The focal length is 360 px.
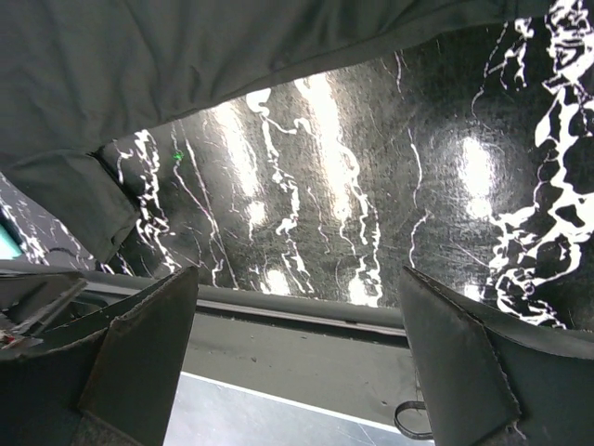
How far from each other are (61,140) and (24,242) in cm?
23.9

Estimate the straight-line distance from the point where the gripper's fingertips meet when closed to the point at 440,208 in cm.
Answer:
13.5

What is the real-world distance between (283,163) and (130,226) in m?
0.211

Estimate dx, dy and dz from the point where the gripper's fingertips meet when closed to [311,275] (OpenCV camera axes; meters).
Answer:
(0.011, 0.023, 0.170)

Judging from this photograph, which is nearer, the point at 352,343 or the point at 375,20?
the point at 375,20

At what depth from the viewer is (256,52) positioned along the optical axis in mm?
235

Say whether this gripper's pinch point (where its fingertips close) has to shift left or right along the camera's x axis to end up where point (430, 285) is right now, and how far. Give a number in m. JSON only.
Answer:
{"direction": "right", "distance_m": 0.044}

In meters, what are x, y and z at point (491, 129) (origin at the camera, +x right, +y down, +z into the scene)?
(0.108, -0.055, 0.204)

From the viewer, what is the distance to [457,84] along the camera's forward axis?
199mm

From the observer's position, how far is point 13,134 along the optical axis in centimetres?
38.6

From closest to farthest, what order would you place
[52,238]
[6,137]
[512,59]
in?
[512,59] → [6,137] → [52,238]

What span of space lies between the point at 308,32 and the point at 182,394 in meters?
0.534

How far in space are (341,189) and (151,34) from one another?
17.6 centimetres

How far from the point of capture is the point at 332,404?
40.2 cm

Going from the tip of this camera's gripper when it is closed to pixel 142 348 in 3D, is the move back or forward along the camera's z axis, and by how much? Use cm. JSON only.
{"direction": "back", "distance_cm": 5.1}

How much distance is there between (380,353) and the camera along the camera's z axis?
332mm

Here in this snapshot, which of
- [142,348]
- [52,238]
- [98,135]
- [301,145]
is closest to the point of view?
[142,348]

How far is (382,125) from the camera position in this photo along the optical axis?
0.228 meters

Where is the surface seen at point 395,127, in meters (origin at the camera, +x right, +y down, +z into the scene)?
(0.059, -0.061, 0.225)

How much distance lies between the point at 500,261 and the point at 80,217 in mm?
428

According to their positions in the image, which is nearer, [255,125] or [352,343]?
[255,125]

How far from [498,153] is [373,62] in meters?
0.090

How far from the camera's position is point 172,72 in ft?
0.877

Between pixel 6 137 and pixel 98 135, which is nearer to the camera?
pixel 98 135

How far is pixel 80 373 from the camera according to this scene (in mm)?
71

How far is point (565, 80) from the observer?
179 mm

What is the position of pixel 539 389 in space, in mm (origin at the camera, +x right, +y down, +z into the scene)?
(41, 28, 62)
